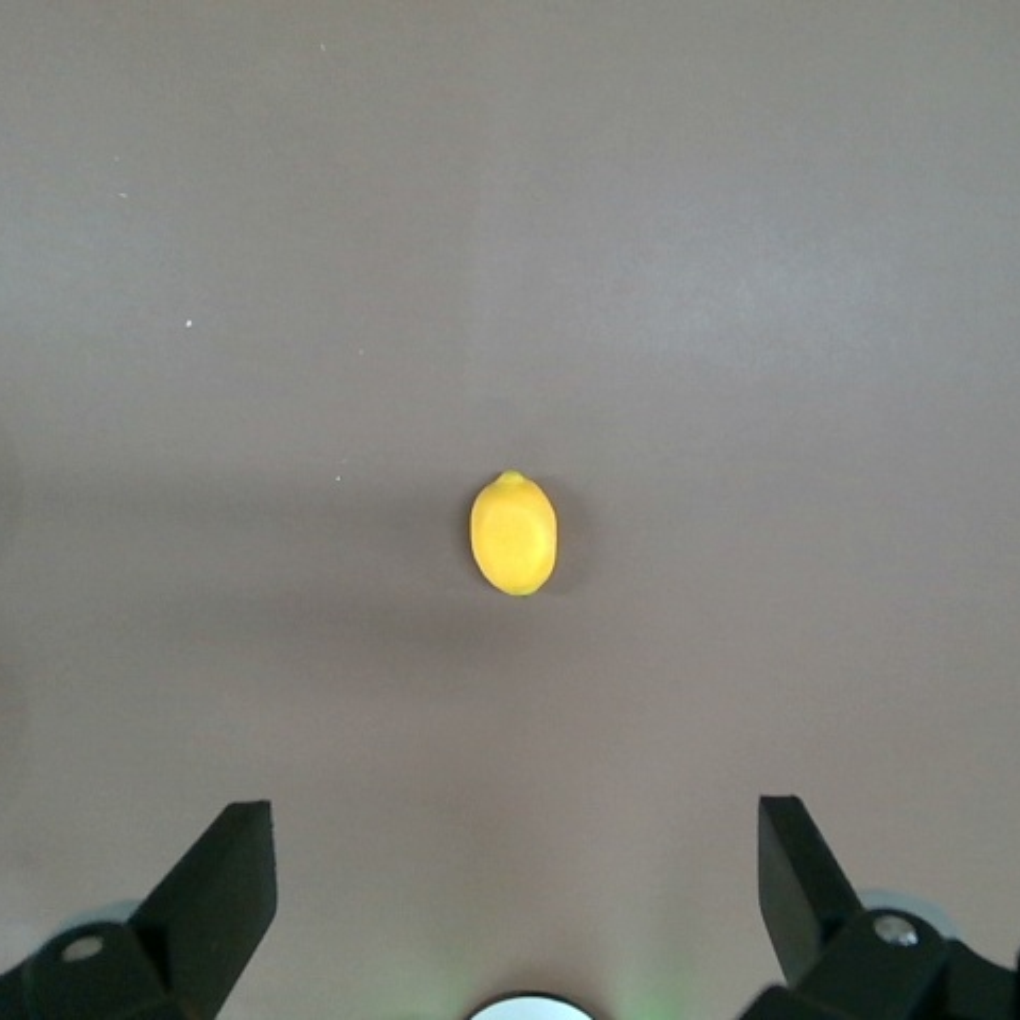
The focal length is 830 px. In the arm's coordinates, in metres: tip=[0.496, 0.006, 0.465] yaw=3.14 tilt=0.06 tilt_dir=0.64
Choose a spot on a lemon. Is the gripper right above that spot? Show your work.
Lemon: pixel (511, 511)
Where the gripper would land: (577, 500)
Error right in the picture ~ -0.046 m
Error up in the picture ~ -0.002 m
Picture right, in the arm's axes = (cos(yaw), sin(yaw)) = (cos(3.14), sin(3.14)) = (-1.000, 0.002)
Picture up, in the arm's axes = (-sin(yaw), cos(yaw)) = (-0.002, -1.000)
Move = error right * picture right + error up * picture up = -0.046 * (-1.000, 0.002) + (-0.002) * (-0.002, -1.000) = (0.046, 0.002) m
New position = tip + move = (0.496, 0.006) + (0.046, 0.002) = (0.542, 0.008) m
Distance to move = sqrt(0.046**2 + 0.002**2) = 0.046 m
Lined up (within 0.02 m)? 0.046 >= 0.02, so no
